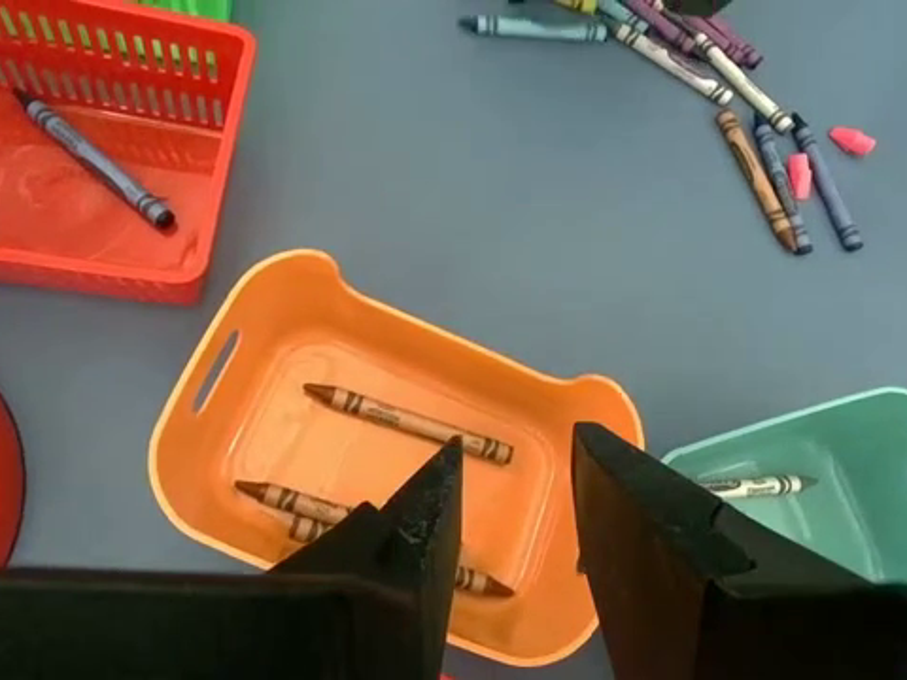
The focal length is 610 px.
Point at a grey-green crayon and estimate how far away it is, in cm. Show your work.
Location: (152, 208)
Endpoints: (14, 92), (171, 225)
Span in pixels = sqrt((171 - 14)^2 + (225 - 92)^2) = 206 px
Real span: about 9.3 cm
Depth = focal length * real span / span in pixels = 610 * 9.3 / 206 = 27.5 cm
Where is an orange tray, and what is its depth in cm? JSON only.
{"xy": [299, 331], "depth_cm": 25.5}
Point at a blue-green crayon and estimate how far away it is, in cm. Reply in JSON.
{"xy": [766, 135], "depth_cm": 35.3}
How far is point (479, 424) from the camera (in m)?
0.267
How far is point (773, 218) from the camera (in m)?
0.338
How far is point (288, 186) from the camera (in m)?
0.288
